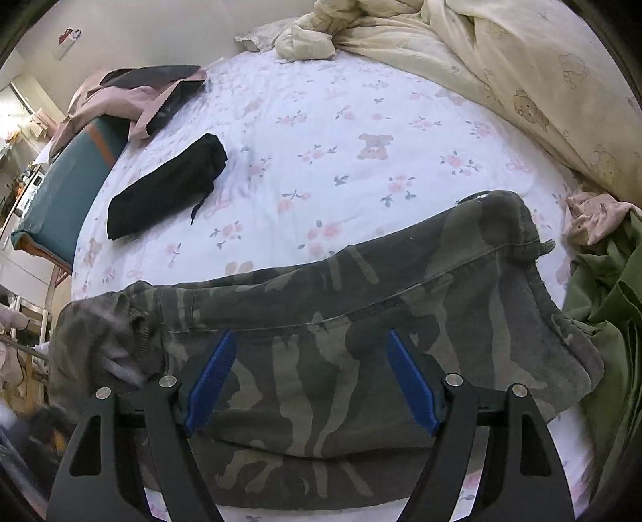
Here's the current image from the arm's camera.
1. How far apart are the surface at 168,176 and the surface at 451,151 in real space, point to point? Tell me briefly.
Roughly 437 millimeters.
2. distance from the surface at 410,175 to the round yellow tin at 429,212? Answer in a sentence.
I can't answer that: there isn't a round yellow tin in the photo.
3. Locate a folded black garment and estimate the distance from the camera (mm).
169,185, 347 millimeters
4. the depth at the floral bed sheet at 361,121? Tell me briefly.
About 337 millimeters from the camera.
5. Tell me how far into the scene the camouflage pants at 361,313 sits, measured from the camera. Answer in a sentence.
I'd estimate 201 millimeters.
